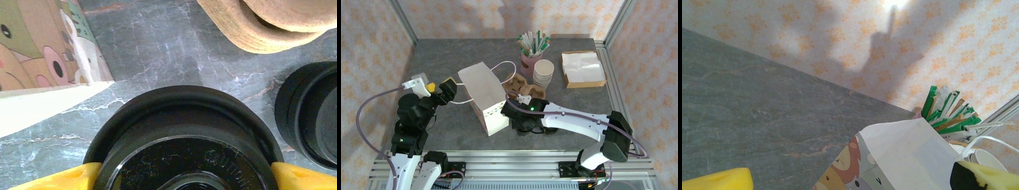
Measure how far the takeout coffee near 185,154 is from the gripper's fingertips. roughly 22 millimetres
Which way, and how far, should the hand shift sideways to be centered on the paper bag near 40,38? left: 71 millimetres
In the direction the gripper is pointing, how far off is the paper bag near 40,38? roughly 39 millimetres
